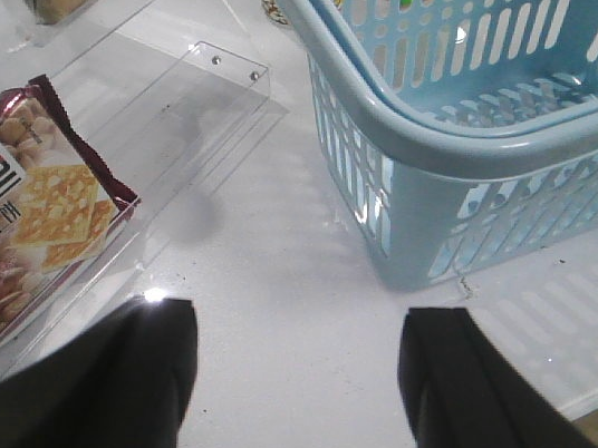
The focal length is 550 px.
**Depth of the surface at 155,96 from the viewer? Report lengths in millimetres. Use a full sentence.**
From where the picture was taken, the surface at 155,96 is about 519 millimetres away.

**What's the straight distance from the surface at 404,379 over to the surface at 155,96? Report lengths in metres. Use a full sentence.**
Measured point to point, the surface at 404,379 and the surface at 155,96 are 0.463 metres apart.

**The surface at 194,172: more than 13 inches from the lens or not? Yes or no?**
Yes

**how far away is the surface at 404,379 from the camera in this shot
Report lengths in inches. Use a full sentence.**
The surface at 404,379 lies at roughly 4.4 inches from the camera.

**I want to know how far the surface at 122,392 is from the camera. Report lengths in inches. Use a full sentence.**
From where the picture was taken, the surface at 122,392 is about 3.4 inches away.

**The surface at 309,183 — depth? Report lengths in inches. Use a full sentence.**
Seen from the camera, the surface at 309,183 lies at a depth of 17.8 inches.

